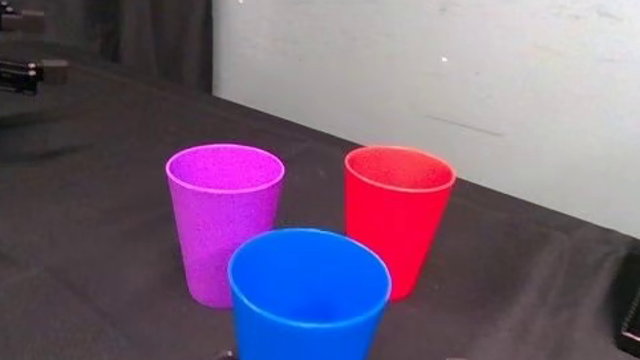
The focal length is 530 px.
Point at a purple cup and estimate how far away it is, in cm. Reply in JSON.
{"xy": [209, 177], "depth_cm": 31.5}
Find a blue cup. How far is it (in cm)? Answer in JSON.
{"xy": [308, 288], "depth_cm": 24.4}
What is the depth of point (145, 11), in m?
0.92
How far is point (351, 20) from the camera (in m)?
0.83
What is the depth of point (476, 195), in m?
0.47
